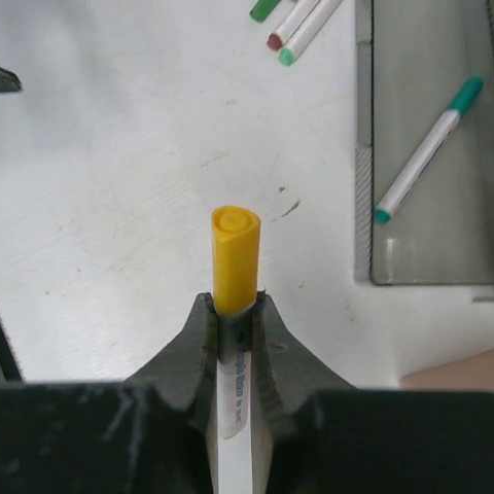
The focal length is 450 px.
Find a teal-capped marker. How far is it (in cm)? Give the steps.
Pixel: (427, 148)
Endpoints: (377, 221), (479, 77)
Apparent span = sqrt((479 - 377)^2 + (221 - 77)^2) = 176 px
Physical span ≈ 12.5 cm
Distance from the camera = focal length * physical span / apparent span = 450 * 12.5 / 176 = 32.0 cm
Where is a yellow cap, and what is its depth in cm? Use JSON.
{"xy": [235, 245], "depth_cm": 10.8}
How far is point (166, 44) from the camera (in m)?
0.35
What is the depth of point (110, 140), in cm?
34.1
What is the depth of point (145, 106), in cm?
34.3
